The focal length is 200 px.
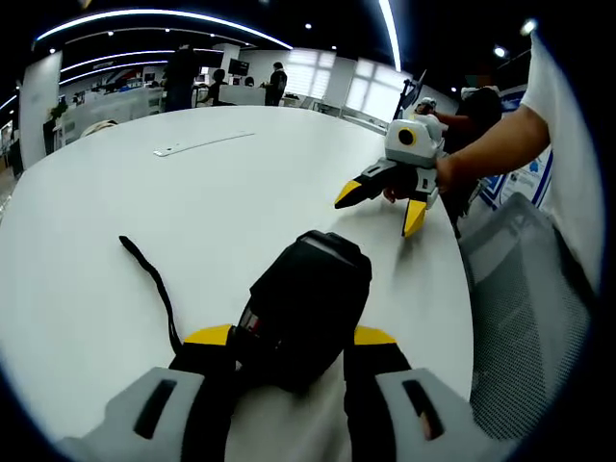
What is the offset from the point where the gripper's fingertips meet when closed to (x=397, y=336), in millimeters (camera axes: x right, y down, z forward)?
(83, 31, 34)

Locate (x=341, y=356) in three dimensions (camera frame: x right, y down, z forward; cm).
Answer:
(3.0, 8.9, 12.8)

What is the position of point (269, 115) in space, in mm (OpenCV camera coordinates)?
(-152, -591, 859)

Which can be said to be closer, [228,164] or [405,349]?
[405,349]

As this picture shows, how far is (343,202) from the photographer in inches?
10.06

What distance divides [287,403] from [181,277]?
0.125 m

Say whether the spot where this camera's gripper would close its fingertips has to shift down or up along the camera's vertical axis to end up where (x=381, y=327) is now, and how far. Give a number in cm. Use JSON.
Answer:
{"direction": "down", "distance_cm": 2.2}

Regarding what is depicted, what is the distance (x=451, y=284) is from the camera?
22.2cm

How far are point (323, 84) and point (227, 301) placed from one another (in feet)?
21.474

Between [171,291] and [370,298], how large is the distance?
0.173m

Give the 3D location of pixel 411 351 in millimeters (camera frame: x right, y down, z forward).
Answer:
(99, 103, 138)

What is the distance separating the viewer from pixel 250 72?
188.19 inches

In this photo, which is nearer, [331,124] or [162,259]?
[162,259]

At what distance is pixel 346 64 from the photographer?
423.6 centimetres

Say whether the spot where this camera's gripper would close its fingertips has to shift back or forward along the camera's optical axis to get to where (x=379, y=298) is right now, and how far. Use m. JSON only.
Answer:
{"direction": "forward", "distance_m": 0.063}

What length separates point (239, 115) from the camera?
737mm

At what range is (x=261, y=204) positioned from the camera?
0.250 metres

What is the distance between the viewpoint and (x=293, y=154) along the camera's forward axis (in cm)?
43.4

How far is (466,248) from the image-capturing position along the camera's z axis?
30.8 cm

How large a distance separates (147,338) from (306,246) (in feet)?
0.422

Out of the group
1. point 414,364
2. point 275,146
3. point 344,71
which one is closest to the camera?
point 414,364

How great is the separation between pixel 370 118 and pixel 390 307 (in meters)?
5.977

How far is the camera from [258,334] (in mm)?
79

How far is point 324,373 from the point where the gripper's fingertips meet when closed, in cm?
3.9

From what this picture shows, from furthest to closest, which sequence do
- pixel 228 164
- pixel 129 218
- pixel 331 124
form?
1. pixel 331 124
2. pixel 228 164
3. pixel 129 218

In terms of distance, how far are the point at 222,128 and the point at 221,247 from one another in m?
0.490

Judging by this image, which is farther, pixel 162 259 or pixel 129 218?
pixel 129 218
